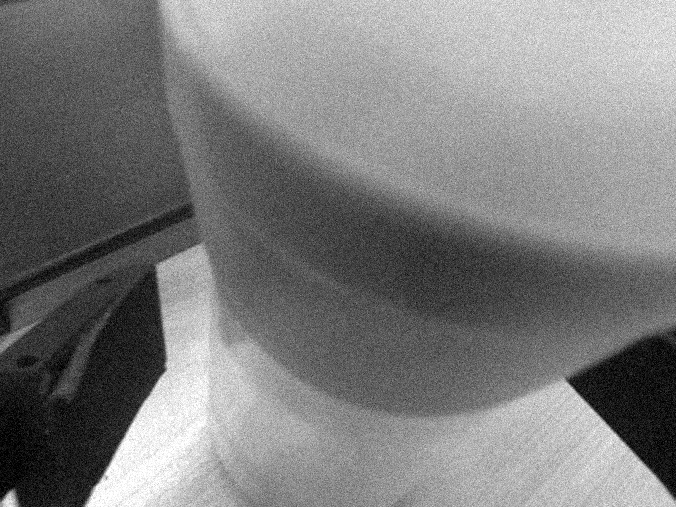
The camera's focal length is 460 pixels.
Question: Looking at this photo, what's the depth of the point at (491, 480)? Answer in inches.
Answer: about 5.9 in

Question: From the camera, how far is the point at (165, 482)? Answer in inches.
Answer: about 5.2 in

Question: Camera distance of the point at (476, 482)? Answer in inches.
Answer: about 5.9 in

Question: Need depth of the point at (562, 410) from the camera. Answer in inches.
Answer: about 6.6 in

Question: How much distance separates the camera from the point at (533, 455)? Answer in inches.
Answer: about 6.2 in

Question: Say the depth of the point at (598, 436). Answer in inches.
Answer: about 6.5 in

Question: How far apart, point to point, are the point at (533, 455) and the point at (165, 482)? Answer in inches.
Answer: about 4.7 in

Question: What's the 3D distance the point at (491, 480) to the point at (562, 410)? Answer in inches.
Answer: about 1.6 in

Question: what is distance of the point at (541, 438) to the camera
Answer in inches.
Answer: about 6.4 in

